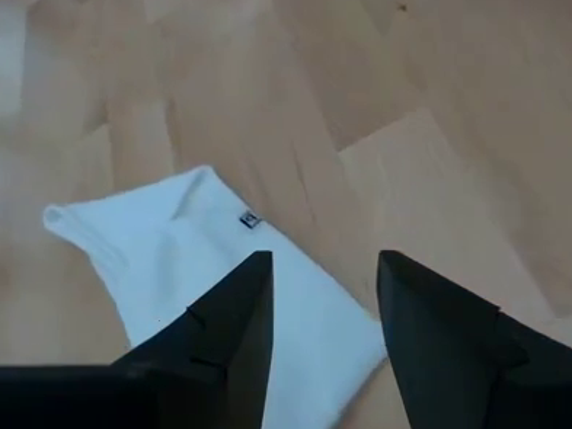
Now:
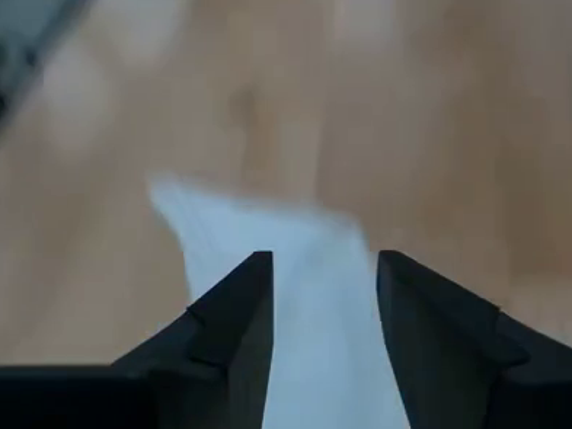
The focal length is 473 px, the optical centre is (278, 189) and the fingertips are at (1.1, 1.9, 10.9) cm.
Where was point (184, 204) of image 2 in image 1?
[74, 219]
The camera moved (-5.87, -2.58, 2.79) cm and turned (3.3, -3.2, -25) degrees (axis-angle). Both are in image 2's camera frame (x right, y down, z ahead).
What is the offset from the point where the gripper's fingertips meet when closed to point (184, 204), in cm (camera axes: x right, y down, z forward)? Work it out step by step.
In image 1: (74, 219)
Lens distortion: small
With the camera's turn undone = (74, 219) rotated by (-3.3, 3.2, 25) degrees = (104, 163)
Shift in x = 104 - 184 = -80 px
Pixels from centre = 104 - 278 = -174 px
Depth = (focal length * move right - pixels from centre * move ahead) / shift = (473 * (-5.87) - (-174) * 2.79) / (-80) = (-2776.51 - (-485.46)) / (-80) = -2291.05 / (-80) = 28.6 cm
Right of the camera = (x - centre x) * depth / focal length = (184 - 278) * 28.6 / 473 = -5.7 cm
Down from the camera = (y - centre y) * depth / focal length = (204 - 189) * 28.6 / 473 = 0.9 cm
Offset = (right, down, depth) - fingertips = (-5.7, 0.9, 28.6) - (1.1, 1.9, 10.9) = (-6.8, -1.0, 17.7) cm
Is that point where the fingertips would close? no
